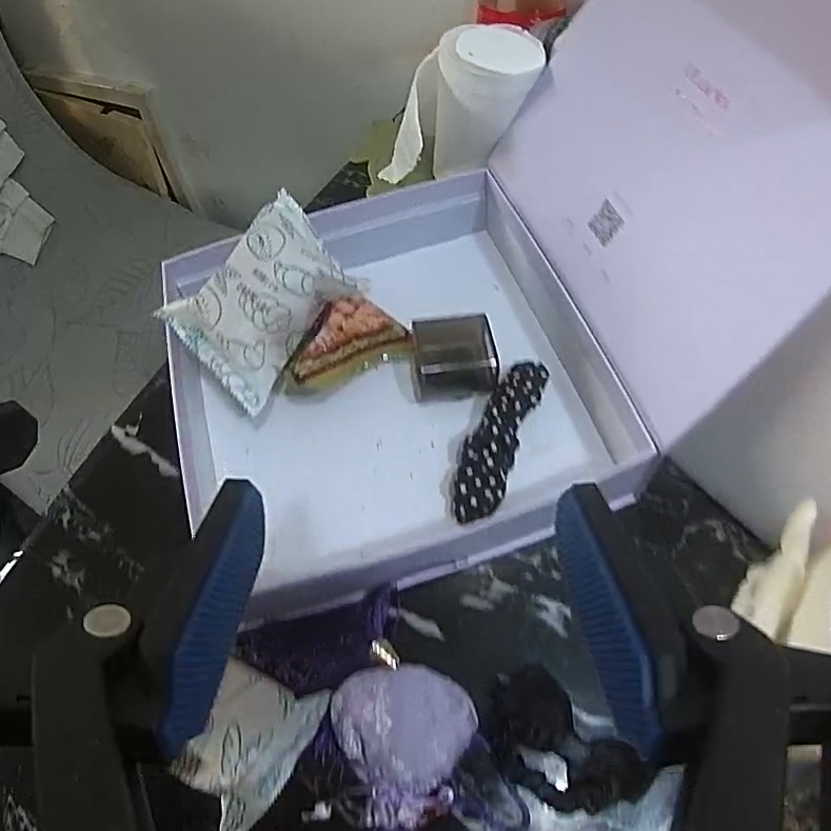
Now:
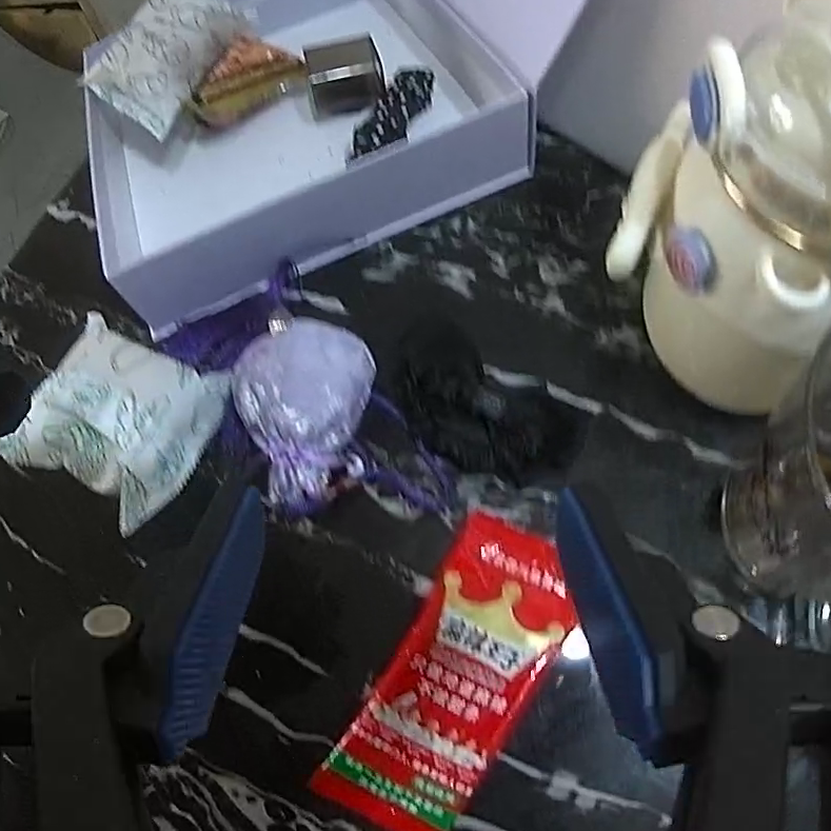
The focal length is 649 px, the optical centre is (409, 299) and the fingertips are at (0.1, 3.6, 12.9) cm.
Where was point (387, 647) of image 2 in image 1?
out of view
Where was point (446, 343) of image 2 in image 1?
[540, 693]
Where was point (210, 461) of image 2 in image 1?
[302, 766]
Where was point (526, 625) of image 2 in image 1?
out of view
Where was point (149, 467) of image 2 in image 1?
[250, 786]
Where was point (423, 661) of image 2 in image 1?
out of view
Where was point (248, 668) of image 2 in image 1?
out of view
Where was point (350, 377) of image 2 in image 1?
[455, 735]
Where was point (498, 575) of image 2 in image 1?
out of view
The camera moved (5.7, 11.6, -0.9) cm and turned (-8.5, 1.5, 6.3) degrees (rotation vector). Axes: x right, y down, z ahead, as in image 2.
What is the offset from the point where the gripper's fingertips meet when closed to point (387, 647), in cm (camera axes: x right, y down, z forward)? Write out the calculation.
Same point in image 1: out of view, so can't triangulate
Depth ≈ 23.9 cm
Right of the camera ≈ -0.9 cm
Down from the camera ≈ 14.3 cm
From the fingertips = (right, down, depth) − fingertips = (-0.9, 14.3, 23.9) − (0.1, 3.6, 12.9) = (-1.0, 10.7, 11.0) cm
Is that point where the fingertips would close? no
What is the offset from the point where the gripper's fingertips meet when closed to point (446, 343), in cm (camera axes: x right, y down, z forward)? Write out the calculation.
Same point in image 1: (540, 693)
Lens distortion: too large to triangulate
Depth ≈ 30.6 cm
Right of the camera = (x − centre x) × depth ÷ focal length = (446 − 409) × 30.6 ÷ 649 = 1.7 cm
Down from the camera = (y − centre y) × depth ÷ focal length = (343 − 299) × 30.6 ÷ 649 = 2.1 cm
From the fingertips = (right, down, depth) − fingertips = (1.7, 2.1, 30.6) − (0.1, 3.6, 12.9) = (1.6, -1.5, 17.7) cm
Is that point where the fingertips would close? no
